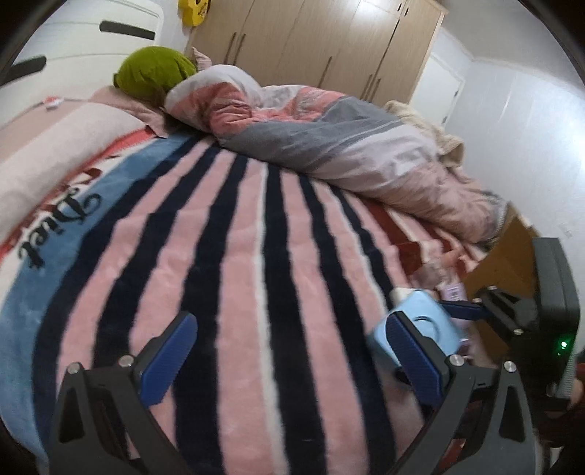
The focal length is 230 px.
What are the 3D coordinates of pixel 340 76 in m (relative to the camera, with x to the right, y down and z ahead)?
(0.439, -1.525, 1.538)

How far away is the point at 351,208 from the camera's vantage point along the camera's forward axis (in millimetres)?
408

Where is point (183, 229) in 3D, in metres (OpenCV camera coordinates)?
(-0.119, -0.020, 0.227)

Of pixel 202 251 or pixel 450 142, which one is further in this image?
pixel 450 142

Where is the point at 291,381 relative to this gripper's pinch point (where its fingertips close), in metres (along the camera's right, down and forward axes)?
(0.000, 0.066, 0.016)

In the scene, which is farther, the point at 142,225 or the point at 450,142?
the point at 450,142

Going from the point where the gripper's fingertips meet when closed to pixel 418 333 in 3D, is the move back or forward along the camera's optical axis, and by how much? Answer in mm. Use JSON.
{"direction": "back", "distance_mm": 46}

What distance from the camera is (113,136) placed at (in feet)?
0.963

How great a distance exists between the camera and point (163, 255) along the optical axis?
0.639 ft

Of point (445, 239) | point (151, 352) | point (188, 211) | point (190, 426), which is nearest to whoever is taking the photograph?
point (151, 352)

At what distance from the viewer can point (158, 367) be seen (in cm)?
6.5

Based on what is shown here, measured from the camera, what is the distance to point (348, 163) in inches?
17.31

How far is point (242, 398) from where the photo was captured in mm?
125

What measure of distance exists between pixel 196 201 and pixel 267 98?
1.984 ft

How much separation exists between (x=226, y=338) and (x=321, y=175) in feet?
1.330

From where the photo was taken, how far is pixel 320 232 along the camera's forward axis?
30.6cm

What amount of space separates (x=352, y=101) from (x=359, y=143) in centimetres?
26.3

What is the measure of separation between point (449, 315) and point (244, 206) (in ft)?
0.939

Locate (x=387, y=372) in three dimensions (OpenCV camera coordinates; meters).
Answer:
(0.091, 0.117, 0.173)

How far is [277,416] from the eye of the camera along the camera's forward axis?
123 millimetres

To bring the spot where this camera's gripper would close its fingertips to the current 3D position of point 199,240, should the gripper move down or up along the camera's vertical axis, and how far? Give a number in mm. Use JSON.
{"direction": "up", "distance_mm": 42}

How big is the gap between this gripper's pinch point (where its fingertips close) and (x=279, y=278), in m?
0.093

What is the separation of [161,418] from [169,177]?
1.032 ft

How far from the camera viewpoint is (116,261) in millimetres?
165

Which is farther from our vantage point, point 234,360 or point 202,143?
point 202,143

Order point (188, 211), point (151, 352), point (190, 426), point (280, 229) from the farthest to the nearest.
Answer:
point (280, 229) > point (188, 211) > point (190, 426) > point (151, 352)

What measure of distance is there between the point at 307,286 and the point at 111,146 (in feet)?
1.416
